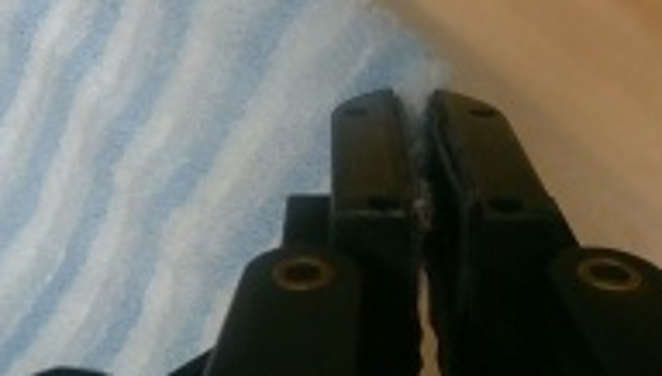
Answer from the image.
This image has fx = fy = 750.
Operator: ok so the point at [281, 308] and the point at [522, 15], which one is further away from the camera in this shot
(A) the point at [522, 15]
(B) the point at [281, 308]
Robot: (A) the point at [522, 15]
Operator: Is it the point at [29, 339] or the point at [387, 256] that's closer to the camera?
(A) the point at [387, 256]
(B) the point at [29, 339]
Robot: (A) the point at [387, 256]
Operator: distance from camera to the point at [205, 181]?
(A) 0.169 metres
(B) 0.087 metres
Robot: (A) 0.169 metres
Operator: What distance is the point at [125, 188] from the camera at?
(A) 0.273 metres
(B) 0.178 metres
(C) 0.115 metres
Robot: (B) 0.178 metres
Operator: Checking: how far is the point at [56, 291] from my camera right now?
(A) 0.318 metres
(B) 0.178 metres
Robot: (B) 0.178 metres
